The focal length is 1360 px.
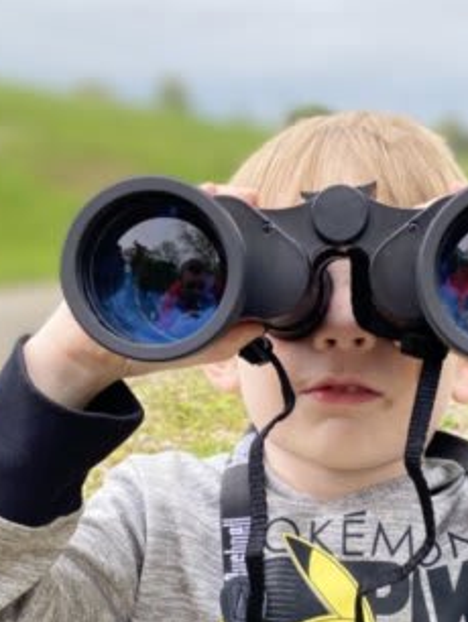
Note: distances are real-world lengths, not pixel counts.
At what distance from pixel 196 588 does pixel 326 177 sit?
47cm

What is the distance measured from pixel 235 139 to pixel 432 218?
3558 centimetres

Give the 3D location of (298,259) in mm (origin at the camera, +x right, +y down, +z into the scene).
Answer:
(60, -48, 1272)

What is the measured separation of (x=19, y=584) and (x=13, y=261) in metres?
22.3

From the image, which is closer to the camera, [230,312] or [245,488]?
[230,312]

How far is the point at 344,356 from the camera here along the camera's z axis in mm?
1385

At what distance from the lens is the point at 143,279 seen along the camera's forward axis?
1258 millimetres

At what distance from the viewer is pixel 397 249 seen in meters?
1.26

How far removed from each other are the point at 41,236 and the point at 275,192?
24443 millimetres

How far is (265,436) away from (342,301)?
0.17 meters

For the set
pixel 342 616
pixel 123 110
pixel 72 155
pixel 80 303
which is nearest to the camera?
pixel 80 303

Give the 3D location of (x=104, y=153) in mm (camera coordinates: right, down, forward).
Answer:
(-2894, -3517, 31412)

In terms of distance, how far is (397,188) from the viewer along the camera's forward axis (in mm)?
1468

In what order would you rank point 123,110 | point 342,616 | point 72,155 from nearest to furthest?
point 342,616 → point 72,155 → point 123,110

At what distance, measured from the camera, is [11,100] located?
3671 centimetres

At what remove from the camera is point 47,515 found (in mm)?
1259

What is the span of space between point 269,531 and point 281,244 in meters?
0.37

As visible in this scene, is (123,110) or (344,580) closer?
(344,580)

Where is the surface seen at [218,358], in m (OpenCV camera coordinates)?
(-0.01, 0.05, 1.30)

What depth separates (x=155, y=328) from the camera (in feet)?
4.13

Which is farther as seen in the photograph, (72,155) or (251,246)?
(72,155)

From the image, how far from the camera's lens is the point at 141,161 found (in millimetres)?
30277

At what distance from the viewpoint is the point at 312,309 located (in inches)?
52.4
